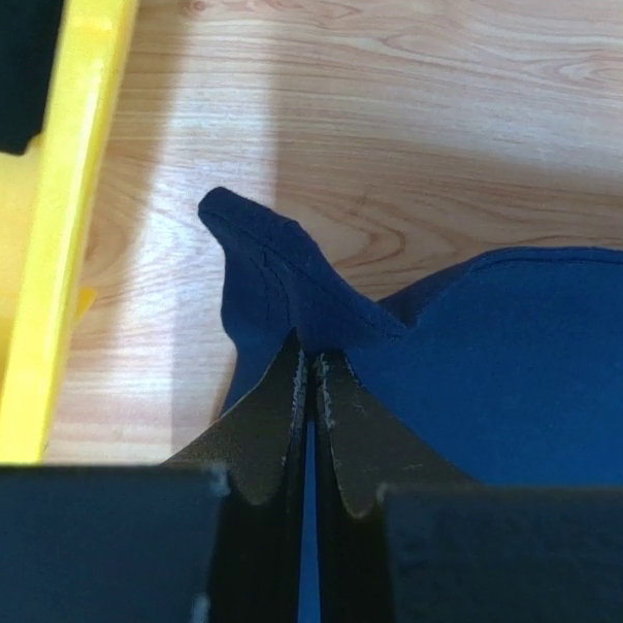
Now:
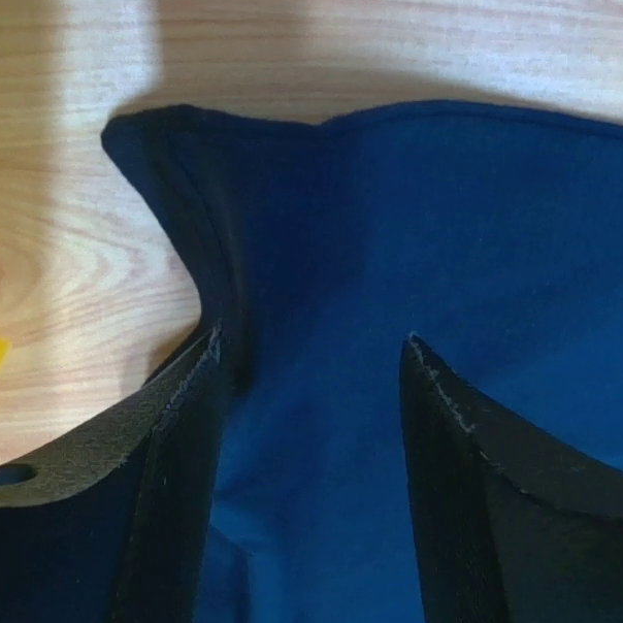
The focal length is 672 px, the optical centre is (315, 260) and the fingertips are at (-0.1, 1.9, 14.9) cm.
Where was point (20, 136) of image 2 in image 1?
[137, 132]
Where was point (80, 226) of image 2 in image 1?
[165, 208]
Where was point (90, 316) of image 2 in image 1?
[157, 286]
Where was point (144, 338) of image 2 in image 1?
[197, 311]
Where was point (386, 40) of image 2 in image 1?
[405, 86]
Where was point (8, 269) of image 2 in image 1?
[102, 239]
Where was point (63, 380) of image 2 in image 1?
[125, 344]
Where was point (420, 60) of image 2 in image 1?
[428, 102]
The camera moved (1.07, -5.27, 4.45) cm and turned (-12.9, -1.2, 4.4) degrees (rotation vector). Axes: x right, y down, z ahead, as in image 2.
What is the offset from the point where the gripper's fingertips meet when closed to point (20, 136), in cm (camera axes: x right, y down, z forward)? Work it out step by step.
Same point in image 1: (137, 132)
Lens distortion: small
Corrected for the turn = (137, 132) rotated by (12.9, 1.2, -4.4) degrees = (124, -18)
Disparity in y = -18 - 136 = -154 px
Pixels from centre = -18 - 260 = -278 px
Depth = (focal length * move down - pixels from centre * move ahead) / disparity = (672 * (-5.27) - (-278) * 4.45) / (-154) = (-3541.44 - (-1237.1)) / (-154) = -2304.34 / (-154) = 15.0 cm
Right of the camera = (x - centre x) * depth / focal length = (20 - 315) * 15.0 / 672 = -6.6 cm
Down from the camera = (y - centre y) * depth / focal length = (136 - 260) * 15.0 / 672 = -2.8 cm
Offset = (right, down, depth) - fingertips = (-6.6, -2.8, 15.0) - (-0.1, 1.9, 14.9) = (-6.5, -4.7, 0.1) cm
Between the fingers? no
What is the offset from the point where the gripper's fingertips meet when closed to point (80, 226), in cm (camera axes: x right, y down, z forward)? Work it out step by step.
Same point in image 1: (165, 208)
Lens distortion: small
Corrected for the turn = (165, 208) rotated by (12.9, 1.2, -4.4) degrees = (164, 63)
Disparity in y = 63 - 226 = -163 px
Pixels from centre = 63 - 260 = -197 px
Depth = (focal length * move down - pixels from centre * move ahead) / disparity = (672 * (-5.27) - (-197) * 4.45) / (-163) = (-3541.44 - (-876.65)) / (-163) = -2664.79 / (-163) = 16.3 cm
Right of the camera = (x - centre x) * depth / focal length = (80 - 315) * 16.3 / 672 = -5.7 cm
Down from the camera = (y - centre y) * depth / focal length = (226 - 260) * 16.3 / 672 = -0.8 cm
Offset = (right, down, depth) - fingertips = (-5.7, -0.8, 16.3) - (-0.1, 1.9, 14.9) = (-5.6, -2.7, 1.4) cm
Between the fingers? no
